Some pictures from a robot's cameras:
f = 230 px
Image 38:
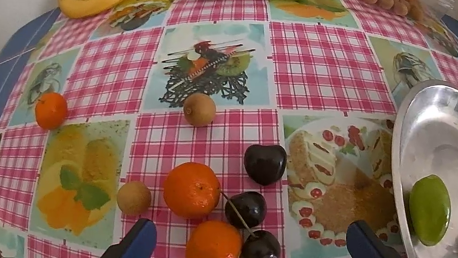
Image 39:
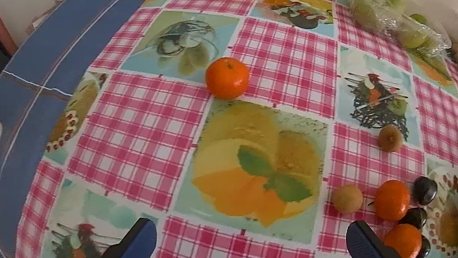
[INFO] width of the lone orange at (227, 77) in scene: 3.9 cm
